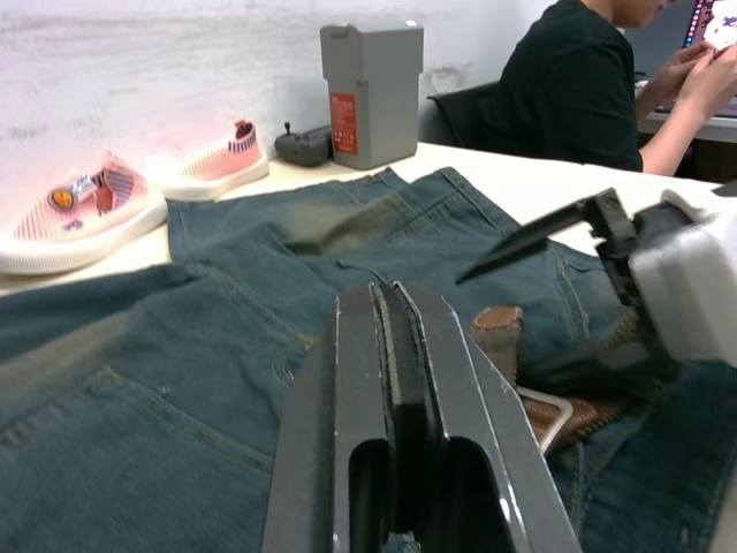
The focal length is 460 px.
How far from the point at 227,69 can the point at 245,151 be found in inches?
4.75

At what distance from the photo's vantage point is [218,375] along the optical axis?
0.266 m

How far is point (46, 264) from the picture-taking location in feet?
1.265

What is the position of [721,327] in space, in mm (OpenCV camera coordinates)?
(130, 19, 163)

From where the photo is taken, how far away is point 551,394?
0.236 m

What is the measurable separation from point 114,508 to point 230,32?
591mm

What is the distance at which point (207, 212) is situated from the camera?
1.621ft

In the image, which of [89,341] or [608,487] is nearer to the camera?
[608,487]

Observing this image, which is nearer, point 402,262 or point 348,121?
point 402,262

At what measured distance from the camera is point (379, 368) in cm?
6.5

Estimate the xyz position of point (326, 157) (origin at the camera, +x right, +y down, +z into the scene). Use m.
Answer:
(-0.059, -0.174, 0.667)

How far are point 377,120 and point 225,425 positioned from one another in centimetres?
49.2

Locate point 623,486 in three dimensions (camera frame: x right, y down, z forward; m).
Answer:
(0.107, 0.088, 0.186)

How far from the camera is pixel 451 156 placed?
698 millimetres

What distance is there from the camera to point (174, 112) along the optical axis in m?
0.563

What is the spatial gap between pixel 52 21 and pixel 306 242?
0.344 meters

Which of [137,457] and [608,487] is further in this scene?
[137,457]

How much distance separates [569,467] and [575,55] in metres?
0.842

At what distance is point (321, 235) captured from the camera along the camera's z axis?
0.424m

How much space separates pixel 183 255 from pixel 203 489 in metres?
0.242

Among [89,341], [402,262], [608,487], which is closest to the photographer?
[608,487]

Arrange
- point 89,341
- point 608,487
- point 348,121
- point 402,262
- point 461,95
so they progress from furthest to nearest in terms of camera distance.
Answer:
point 461,95, point 348,121, point 402,262, point 89,341, point 608,487

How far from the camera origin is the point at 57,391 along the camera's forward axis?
24.9 centimetres
